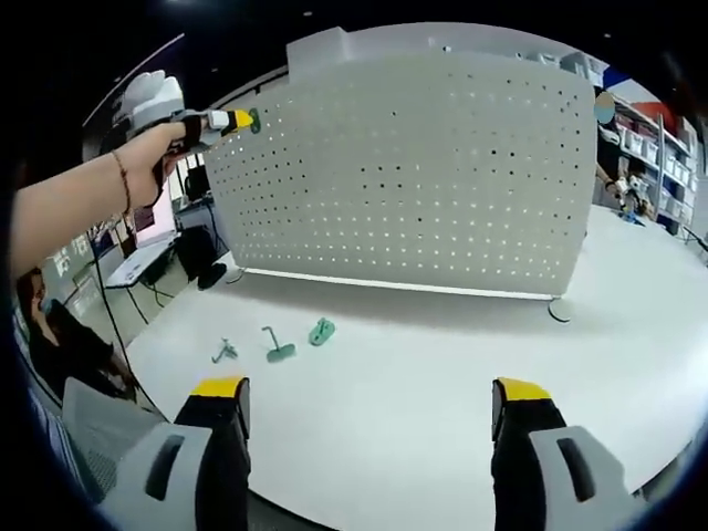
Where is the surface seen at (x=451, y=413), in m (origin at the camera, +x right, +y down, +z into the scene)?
(0.090, 0.152, 0.208)

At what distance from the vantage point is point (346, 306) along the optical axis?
38.1cm

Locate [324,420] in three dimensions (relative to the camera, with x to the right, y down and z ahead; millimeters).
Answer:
(-48, 164, 218)

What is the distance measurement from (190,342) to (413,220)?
0.448m

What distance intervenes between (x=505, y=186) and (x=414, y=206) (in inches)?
5.24

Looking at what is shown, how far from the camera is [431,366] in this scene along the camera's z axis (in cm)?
26.5

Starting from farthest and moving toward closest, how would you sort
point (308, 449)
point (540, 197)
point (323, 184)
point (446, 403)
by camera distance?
point (323, 184) → point (540, 197) → point (446, 403) → point (308, 449)

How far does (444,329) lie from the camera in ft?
1.032

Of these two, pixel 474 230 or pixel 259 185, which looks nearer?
pixel 474 230

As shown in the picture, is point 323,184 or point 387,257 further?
point 387,257

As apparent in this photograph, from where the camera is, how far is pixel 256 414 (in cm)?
22.4

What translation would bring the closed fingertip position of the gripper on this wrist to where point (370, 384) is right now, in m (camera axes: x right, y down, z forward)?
(-0.009, 0.078, 0.128)

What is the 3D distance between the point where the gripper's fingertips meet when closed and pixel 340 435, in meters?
0.145

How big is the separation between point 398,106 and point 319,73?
131mm

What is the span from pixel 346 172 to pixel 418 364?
0.927 ft

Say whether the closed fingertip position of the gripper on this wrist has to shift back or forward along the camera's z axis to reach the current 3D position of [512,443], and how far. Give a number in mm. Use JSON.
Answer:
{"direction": "back", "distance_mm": 75}

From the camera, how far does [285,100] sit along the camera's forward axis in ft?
0.898

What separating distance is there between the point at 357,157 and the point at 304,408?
33.4 cm

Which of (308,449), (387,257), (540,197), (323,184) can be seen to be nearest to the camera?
(308,449)

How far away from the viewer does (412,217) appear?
32.9 cm

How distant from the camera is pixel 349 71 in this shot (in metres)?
0.230

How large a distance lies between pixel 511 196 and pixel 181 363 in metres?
0.581

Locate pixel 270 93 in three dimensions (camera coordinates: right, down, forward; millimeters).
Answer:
(-158, -288, 270)

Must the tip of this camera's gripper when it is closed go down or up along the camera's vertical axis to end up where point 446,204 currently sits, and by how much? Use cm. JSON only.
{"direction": "up", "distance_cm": 14.9}

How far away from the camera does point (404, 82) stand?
223 millimetres

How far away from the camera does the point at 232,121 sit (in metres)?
0.218

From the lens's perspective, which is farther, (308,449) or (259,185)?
(259,185)
